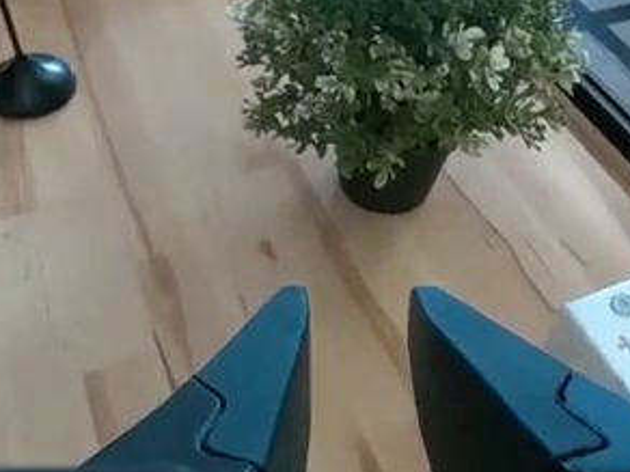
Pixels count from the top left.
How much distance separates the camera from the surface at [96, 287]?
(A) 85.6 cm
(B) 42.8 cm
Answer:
(B) 42.8 cm
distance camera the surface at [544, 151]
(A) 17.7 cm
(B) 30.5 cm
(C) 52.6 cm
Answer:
(C) 52.6 cm
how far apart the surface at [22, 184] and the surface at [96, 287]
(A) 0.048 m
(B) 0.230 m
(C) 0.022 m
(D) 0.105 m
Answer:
(D) 0.105 m
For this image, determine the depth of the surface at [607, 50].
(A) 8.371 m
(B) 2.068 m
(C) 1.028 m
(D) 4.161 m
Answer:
(B) 2.068 m
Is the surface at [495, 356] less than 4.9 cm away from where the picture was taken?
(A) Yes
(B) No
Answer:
(B) No
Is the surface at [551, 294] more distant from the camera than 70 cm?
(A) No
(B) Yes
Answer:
(A) No
